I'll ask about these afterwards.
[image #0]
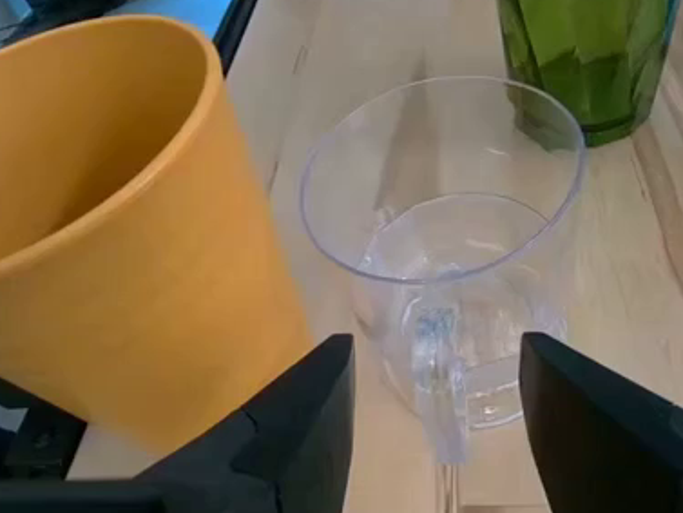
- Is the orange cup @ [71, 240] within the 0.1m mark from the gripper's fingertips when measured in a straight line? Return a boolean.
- true
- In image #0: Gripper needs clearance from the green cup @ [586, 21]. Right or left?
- left
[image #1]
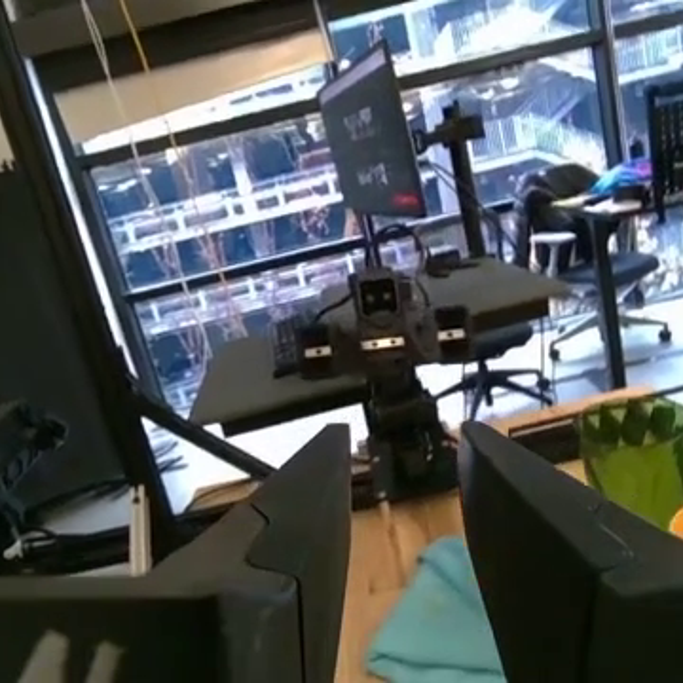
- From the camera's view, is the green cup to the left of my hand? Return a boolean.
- false
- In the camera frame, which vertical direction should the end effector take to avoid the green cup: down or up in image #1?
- up
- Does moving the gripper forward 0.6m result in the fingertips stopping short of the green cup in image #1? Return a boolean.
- false
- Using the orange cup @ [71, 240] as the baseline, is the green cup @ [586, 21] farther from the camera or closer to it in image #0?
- farther
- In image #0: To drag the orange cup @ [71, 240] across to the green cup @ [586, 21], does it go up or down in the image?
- up
